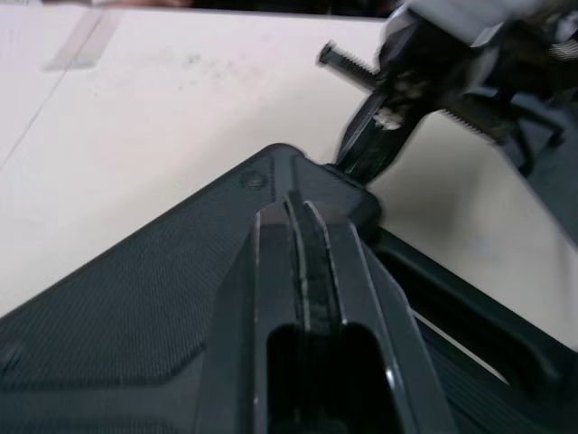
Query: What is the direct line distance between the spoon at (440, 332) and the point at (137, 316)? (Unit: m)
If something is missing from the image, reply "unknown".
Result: unknown
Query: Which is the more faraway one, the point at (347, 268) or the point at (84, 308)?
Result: point at (84, 308)
